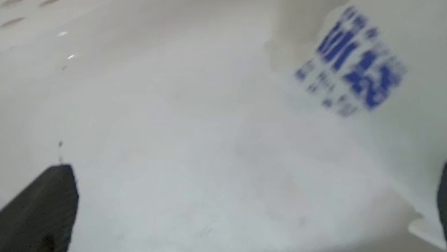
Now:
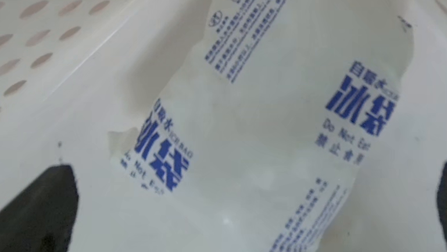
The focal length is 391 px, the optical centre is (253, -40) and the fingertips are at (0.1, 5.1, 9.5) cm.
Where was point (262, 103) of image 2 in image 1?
out of view
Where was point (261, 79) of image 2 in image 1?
out of view
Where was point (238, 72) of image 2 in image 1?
out of view
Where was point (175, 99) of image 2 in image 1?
[380, 7]
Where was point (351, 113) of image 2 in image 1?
out of view
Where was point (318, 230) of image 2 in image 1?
out of view
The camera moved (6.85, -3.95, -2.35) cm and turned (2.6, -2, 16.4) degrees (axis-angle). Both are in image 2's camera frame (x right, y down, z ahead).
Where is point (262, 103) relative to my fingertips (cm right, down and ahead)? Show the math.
In image 1: out of view, so can't triangulate
Estimated depth ≈ 11.7 cm
Right of the camera ≈ 0.3 cm
Down from the camera ≈ 4.0 cm
From the fingertips = (right, down, depth) − fingertips = (0.3, 4.0, 11.7) − (0.1, 5.1, 9.5) = (0.2, -1.1, 2.2) cm
If I closed now, would that point be between the fingertips? no
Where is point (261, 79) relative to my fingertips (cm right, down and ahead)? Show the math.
In image 1: out of view, so can't triangulate
Estimated depth ≈ 11.8 cm
Right of the camera ≈ 0.2 cm
Down from the camera ≈ 3.3 cm
From the fingertips = (right, down, depth) − fingertips = (0.2, 3.3, 11.8) − (0.1, 5.1, 9.5) = (0.1, -1.8, 2.3) cm
If I closed now, would that point be between the fingertips? no
